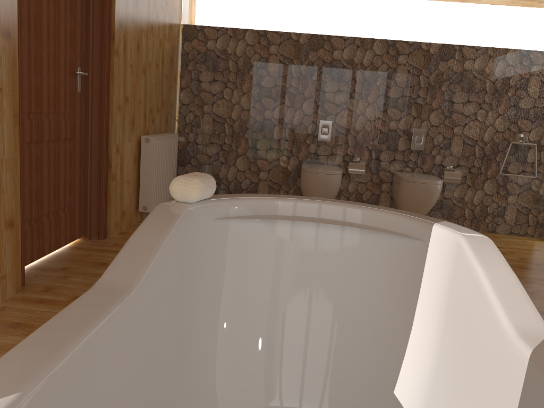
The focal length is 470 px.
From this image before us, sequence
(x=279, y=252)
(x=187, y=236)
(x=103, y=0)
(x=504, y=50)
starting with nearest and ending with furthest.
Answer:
1. (x=187, y=236)
2. (x=279, y=252)
3. (x=103, y=0)
4. (x=504, y=50)

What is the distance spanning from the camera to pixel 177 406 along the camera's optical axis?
1168 millimetres

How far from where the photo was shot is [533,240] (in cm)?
442

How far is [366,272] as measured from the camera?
4.75ft

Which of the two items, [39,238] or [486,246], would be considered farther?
[39,238]

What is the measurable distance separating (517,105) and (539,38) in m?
0.60

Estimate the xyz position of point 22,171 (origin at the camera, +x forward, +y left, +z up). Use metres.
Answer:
(2.25, 1.19, 0.16)

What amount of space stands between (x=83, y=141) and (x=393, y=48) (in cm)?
284

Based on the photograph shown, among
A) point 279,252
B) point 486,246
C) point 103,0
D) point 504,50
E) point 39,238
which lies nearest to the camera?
point 486,246

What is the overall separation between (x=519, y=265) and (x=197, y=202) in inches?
120

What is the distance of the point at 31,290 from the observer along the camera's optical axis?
7.60ft

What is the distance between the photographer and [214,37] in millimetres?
4438

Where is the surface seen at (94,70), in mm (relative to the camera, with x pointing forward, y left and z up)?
(3030, 1139, 856)

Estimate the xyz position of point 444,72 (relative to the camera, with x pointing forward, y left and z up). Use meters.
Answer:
(4.32, -1.59, 1.21)

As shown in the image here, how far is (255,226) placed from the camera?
1.46 meters

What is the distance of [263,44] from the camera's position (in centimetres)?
441

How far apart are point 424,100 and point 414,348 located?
352 cm

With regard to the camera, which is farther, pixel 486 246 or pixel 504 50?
pixel 504 50

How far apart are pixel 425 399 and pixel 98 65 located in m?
2.74

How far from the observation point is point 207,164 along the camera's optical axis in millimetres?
4359

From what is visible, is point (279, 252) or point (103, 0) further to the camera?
point (103, 0)

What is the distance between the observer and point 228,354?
1400mm

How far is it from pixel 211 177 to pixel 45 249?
6.09ft
